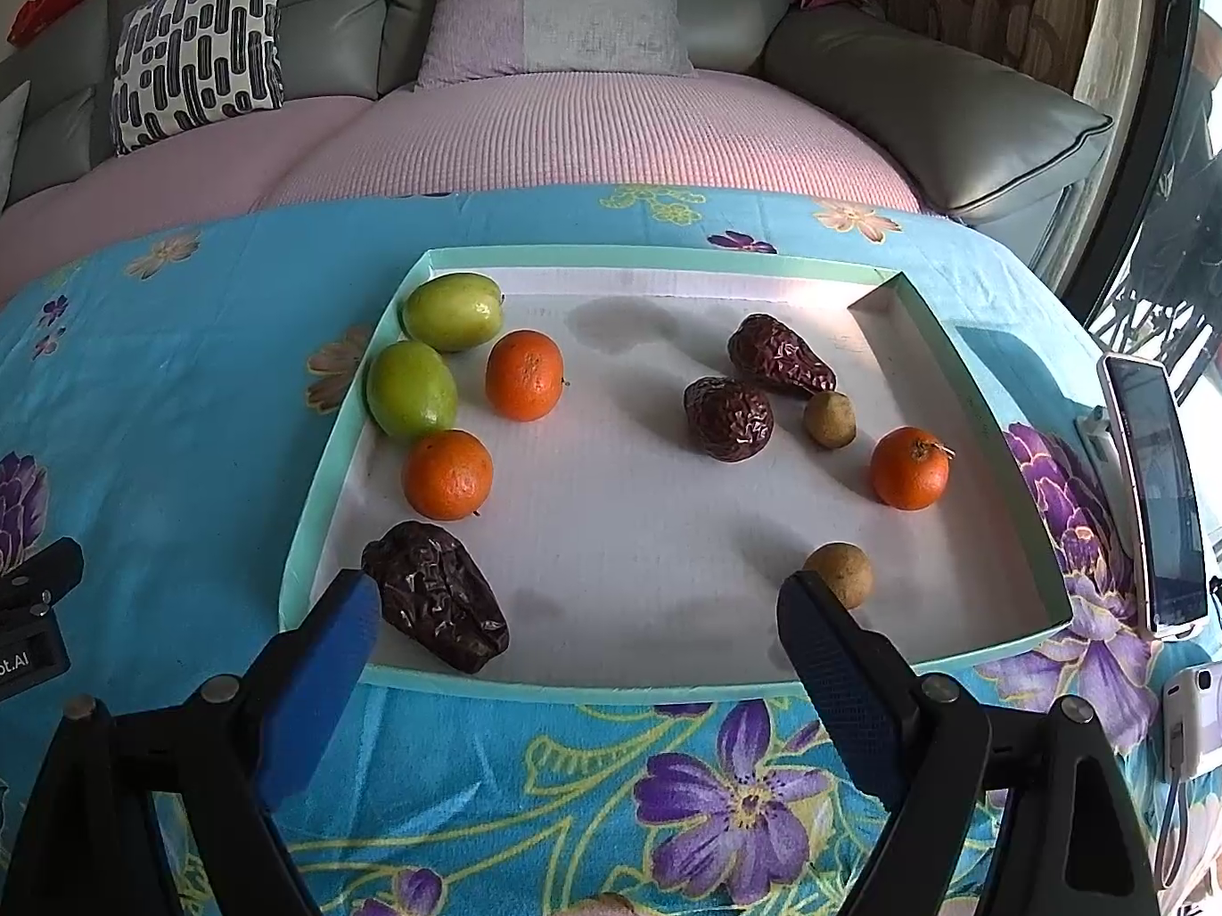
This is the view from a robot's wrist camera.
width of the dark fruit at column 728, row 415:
3 cm
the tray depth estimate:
20 cm
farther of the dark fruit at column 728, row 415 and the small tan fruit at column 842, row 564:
the dark fruit
